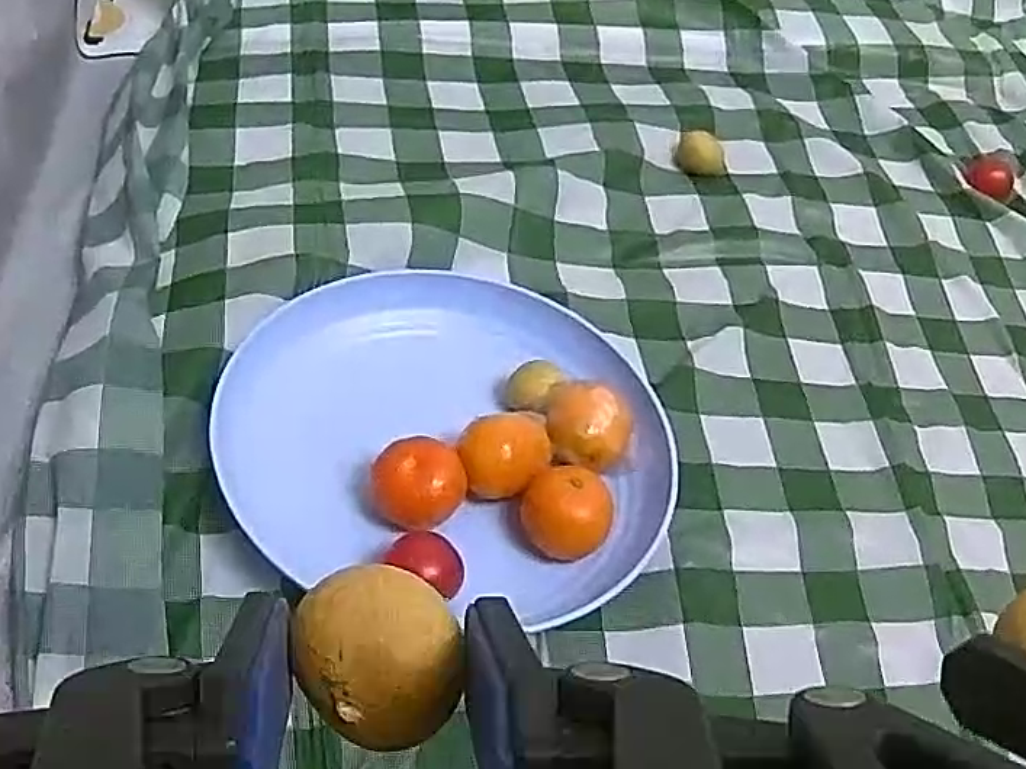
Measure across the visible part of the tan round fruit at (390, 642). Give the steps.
Physical span ≈ 2.2 cm
Endpoints: (320, 713), (438, 595)
Span in the image = √((438 - 320)² + (713 - 595)²) = 167 px
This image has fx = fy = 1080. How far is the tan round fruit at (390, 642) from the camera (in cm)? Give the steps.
Distance = focal length · physical span / span in the image = 1080 · 2.2 / 167 = 14.2 cm
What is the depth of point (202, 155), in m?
0.60
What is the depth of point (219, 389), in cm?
45.2
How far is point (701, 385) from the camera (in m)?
0.51
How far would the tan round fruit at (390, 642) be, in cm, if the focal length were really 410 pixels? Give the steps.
Distance = focal length · physical span / span in the image = 410 · 2.2 / 167 = 5.4 cm
